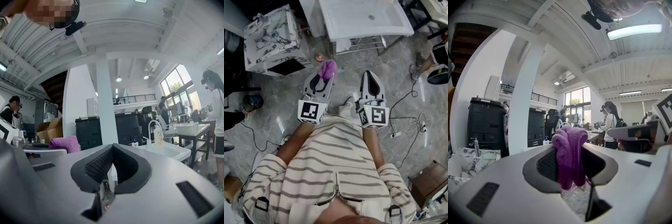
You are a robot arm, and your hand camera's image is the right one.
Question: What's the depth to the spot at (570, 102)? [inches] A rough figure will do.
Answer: Approximately 267 inches.

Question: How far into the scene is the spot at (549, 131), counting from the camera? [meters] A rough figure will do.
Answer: Depth: 1.73 meters.

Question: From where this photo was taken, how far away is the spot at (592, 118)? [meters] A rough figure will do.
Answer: The spot at (592, 118) sits about 4.79 meters away.

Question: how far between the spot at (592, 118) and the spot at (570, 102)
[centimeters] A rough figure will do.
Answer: That's roughly 290 centimeters.

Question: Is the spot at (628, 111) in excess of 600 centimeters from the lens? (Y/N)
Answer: N

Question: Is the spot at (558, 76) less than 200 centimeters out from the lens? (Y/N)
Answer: N

